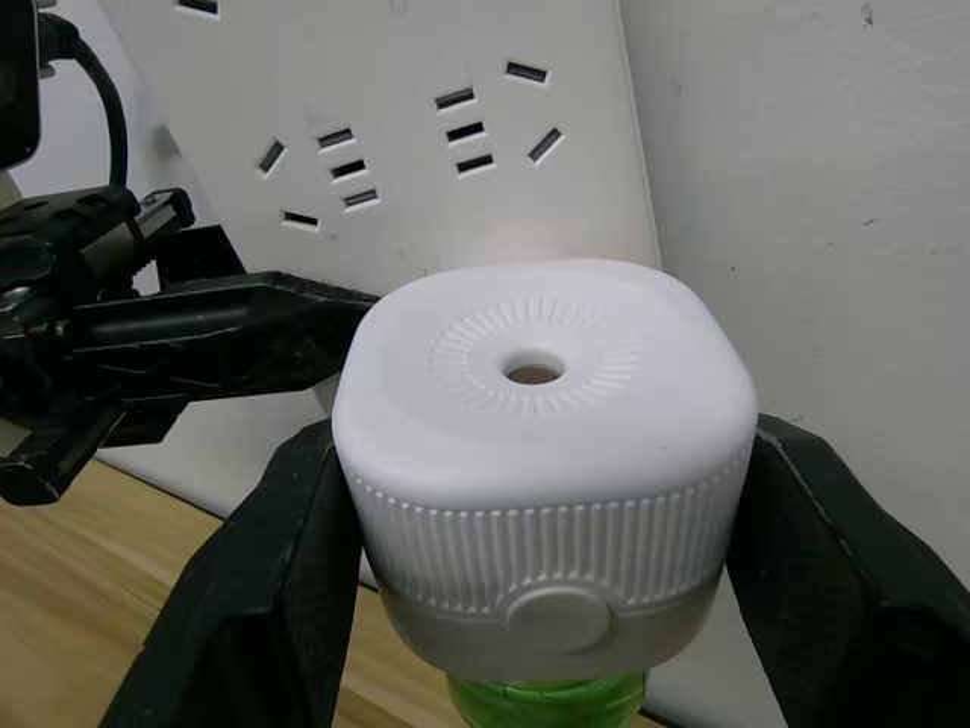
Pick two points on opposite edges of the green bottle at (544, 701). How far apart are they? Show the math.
True span ~ 3.4 cm
Edge pixels: (455, 704), (643, 699)
Apparent span = sqrt((643 - 455)**2 + (704 - 699)**2) = 188 px
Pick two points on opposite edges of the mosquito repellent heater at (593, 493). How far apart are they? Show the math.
True span ~ 4.9 cm
Edge pixels: (350, 493), (740, 493)
Apparent span = 740 - 350 = 390 px
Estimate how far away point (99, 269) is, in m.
0.13
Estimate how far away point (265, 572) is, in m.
0.06
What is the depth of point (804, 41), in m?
0.12
